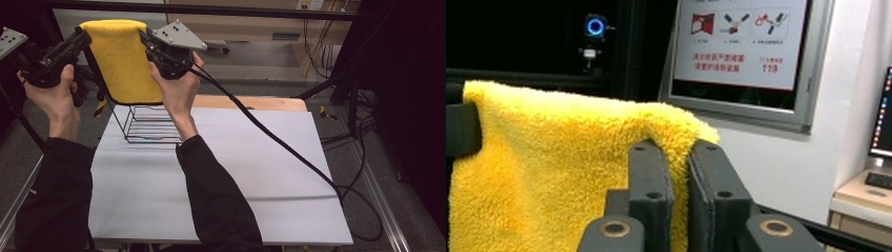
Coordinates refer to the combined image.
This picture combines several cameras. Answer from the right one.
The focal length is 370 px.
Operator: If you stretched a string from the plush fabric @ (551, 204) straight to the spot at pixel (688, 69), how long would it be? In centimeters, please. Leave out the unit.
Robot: 138.8
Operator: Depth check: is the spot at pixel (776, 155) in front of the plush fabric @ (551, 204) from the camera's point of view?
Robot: no
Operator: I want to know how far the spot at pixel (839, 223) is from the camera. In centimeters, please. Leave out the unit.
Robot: 122.3
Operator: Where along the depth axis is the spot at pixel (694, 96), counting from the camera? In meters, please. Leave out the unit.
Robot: 1.513
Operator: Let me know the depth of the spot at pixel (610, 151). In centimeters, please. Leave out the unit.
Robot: 13.0
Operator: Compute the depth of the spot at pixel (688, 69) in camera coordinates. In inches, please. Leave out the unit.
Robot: 59.7
